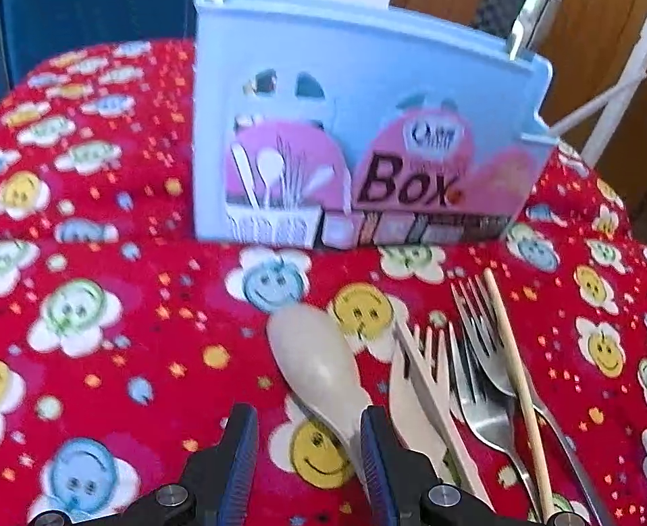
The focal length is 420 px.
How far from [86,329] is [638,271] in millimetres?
346

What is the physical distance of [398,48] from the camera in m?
0.14

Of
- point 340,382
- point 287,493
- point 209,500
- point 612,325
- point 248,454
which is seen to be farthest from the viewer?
point 612,325

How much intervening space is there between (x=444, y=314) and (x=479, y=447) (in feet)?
0.20

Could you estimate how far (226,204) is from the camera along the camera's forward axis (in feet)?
0.59

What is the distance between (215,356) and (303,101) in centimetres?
10.2

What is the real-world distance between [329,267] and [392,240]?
0.04m

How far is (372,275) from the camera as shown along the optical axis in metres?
0.19

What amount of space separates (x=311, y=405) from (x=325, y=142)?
10.0cm

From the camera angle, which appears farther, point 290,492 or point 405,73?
point 405,73

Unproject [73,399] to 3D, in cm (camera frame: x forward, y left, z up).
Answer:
(12.4, 9.0, -4.7)

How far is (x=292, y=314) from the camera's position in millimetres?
162

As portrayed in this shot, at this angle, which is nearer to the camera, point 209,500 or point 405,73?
point 209,500

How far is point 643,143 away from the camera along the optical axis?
1.00 metres

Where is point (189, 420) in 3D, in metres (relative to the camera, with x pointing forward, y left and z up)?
(0.129, 0.046, -0.053)

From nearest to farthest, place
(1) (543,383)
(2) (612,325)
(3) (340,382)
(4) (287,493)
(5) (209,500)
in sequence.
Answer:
(5) (209,500)
(4) (287,493)
(3) (340,382)
(1) (543,383)
(2) (612,325)

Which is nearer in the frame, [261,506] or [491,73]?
[261,506]

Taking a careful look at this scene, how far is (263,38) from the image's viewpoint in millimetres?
134

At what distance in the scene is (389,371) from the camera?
15.6cm

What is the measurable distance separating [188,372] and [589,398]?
0.591 feet

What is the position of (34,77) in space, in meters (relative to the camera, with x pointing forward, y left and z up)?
(0.304, 0.275, 0.190)

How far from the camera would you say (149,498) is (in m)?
0.07

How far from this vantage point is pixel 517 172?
202 millimetres
